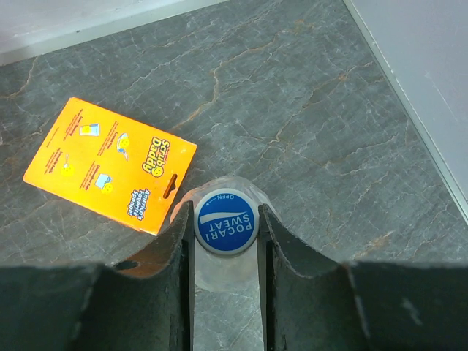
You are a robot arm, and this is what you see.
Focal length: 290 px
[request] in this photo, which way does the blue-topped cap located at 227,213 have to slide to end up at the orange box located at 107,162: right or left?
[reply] left
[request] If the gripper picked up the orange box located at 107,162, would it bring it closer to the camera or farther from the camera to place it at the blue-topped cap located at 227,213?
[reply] closer
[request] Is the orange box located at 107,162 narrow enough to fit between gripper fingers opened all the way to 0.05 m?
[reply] no
